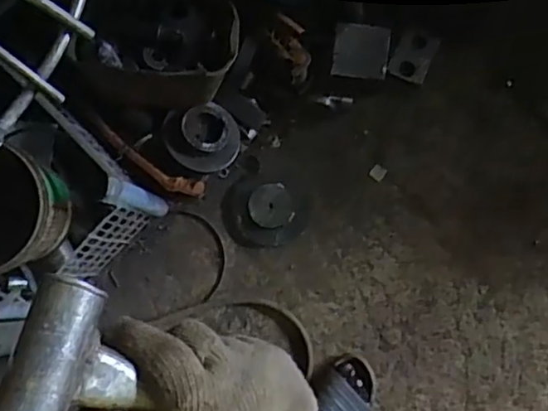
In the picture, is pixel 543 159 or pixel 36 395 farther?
pixel 543 159

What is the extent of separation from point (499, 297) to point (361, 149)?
1.223ft

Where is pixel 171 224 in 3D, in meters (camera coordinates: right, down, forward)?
(-0.196, 0.036, 1.163)

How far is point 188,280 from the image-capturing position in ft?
3.797

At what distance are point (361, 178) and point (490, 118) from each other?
0.267 m

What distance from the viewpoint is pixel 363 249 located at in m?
1.132

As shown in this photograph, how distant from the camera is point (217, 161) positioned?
41.91 inches

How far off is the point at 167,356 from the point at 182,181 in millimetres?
760

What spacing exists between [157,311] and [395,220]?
18.85 inches

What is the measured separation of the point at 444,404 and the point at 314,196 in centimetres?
44.8

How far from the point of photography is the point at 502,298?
3.604 ft

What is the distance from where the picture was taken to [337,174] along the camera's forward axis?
1.139 m

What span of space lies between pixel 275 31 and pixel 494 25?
1.328 feet

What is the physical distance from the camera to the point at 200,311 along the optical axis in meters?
1.150

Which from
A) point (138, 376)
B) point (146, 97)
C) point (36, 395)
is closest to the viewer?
point (36, 395)

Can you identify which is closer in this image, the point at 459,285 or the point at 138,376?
the point at 138,376

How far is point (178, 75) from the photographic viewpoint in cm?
101.8

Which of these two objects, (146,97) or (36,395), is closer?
(36,395)

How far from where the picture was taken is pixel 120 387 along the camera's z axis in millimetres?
290

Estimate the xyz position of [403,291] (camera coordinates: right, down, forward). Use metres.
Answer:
(0.239, 0.159, 1.116)

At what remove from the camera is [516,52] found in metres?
1.110

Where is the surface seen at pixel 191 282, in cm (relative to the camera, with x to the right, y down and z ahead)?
(-15.6, 14.7, 115.6)

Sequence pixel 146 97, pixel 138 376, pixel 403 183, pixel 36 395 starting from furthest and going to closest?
pixel 403 183 > pixel 146 97 > pixel 138 376 > pixel 36 395
